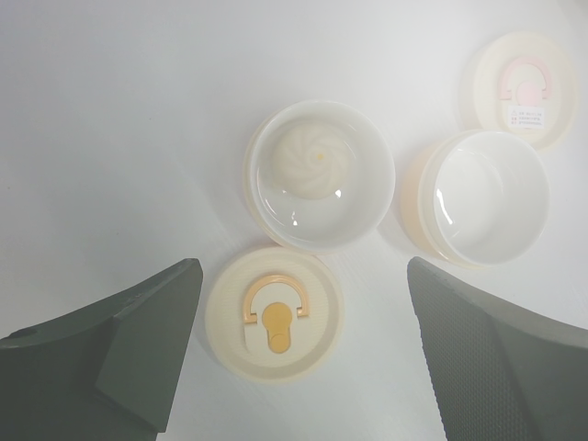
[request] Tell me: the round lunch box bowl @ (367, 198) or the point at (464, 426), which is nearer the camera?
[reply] The point at (464, 426)
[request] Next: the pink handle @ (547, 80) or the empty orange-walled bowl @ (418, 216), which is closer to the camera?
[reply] The empty orange-walled bowl
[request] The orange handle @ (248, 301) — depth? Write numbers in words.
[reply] Two hundred eighty-eight millimetres
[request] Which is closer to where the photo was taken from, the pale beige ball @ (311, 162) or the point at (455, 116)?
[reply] The pale beige ball @ (311, 162)
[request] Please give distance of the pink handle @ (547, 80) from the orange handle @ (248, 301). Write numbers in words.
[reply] Three hundred thirty-nine millimetres
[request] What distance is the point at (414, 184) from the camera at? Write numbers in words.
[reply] Two hundred ninety-five millimetres
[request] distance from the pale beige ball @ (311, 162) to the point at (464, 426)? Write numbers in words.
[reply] One hundred ninety-two millimetres
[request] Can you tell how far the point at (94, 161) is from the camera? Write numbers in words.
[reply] Two hundred seventy-five millimetres
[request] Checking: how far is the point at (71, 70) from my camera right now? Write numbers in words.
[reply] Two hundred sixty-nine millimetres
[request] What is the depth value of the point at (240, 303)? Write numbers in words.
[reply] Two hundred eighty-eight millimetres
